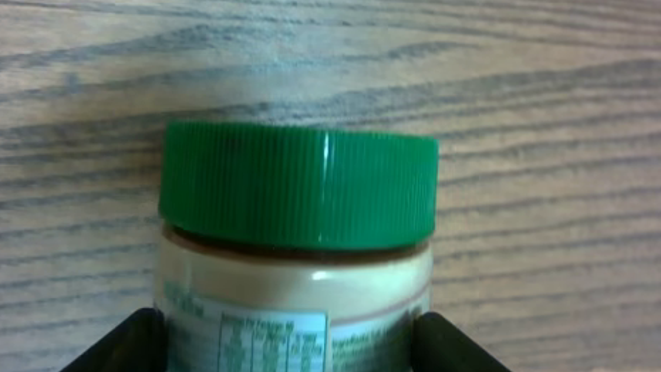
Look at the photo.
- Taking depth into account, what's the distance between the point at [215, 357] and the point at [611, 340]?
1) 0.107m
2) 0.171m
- 2) 0.171m
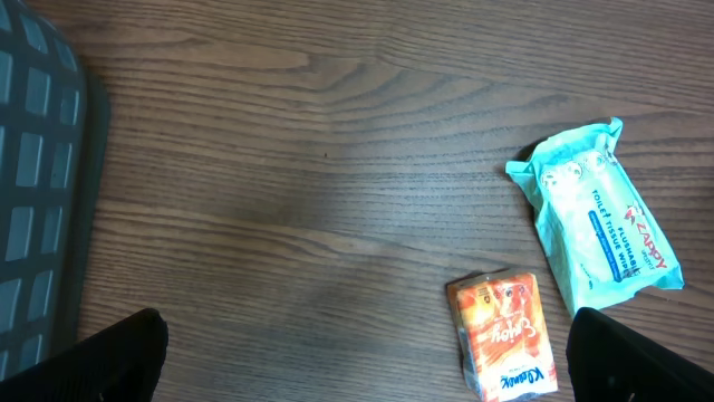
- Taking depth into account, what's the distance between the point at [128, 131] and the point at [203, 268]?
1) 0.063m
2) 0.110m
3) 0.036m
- 2) 0.110m
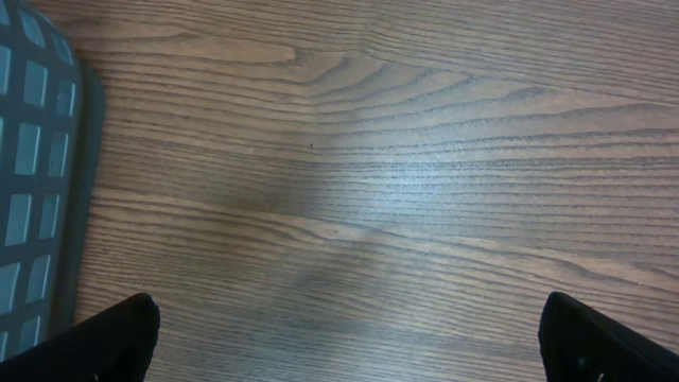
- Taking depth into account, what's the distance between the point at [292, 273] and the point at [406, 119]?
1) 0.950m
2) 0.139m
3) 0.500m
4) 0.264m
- 2) 0.139m
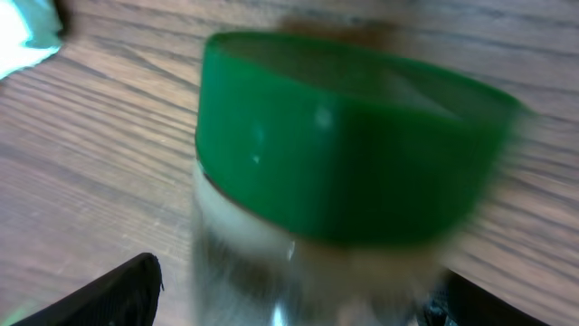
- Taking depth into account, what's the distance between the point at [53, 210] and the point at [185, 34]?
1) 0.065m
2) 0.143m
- 2) 0.143m
